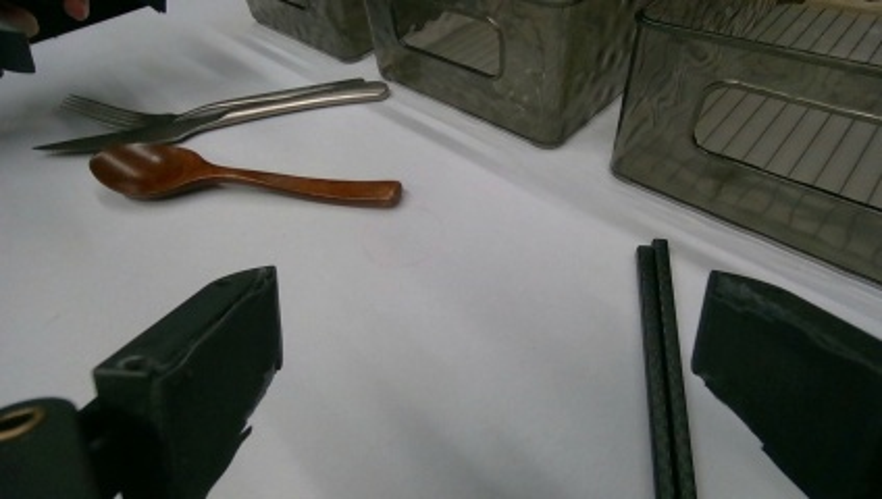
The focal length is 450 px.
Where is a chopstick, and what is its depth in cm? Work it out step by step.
Location: (666, 394)
Opposite edges: (646, 372), (681, 368)
Size in pixels = √((681 - 646)² + (372 - 368)²) = 35 px
Actual size ≈ 1.2 cm
Depth = focal length · actual size / size in pixels = 450 · 1.2 / 35 = 15.4 cm
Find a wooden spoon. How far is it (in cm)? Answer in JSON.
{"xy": [148, 171], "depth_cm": 24.8}
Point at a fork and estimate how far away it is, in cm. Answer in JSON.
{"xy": [121, 119], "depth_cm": 30.9}
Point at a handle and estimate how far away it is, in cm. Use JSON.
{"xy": [356, 192], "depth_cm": 22.9}
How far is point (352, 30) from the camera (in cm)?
32.4
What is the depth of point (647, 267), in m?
0.182
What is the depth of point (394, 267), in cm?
20.2
